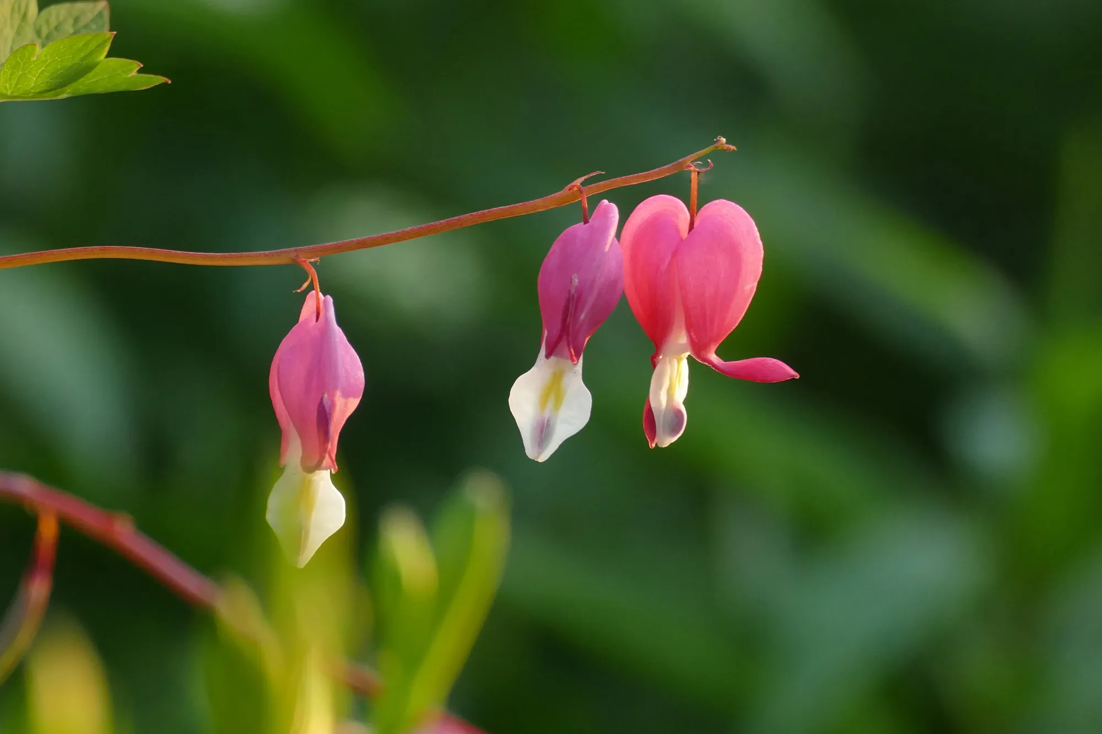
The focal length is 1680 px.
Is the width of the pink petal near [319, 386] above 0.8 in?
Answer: No.
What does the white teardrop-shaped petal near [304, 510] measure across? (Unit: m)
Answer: 0.008
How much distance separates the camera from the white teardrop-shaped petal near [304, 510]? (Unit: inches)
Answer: 6.7
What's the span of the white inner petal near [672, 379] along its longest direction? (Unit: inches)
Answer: 0.7
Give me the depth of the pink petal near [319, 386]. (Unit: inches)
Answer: 6.6
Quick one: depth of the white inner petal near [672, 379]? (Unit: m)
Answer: 0.172
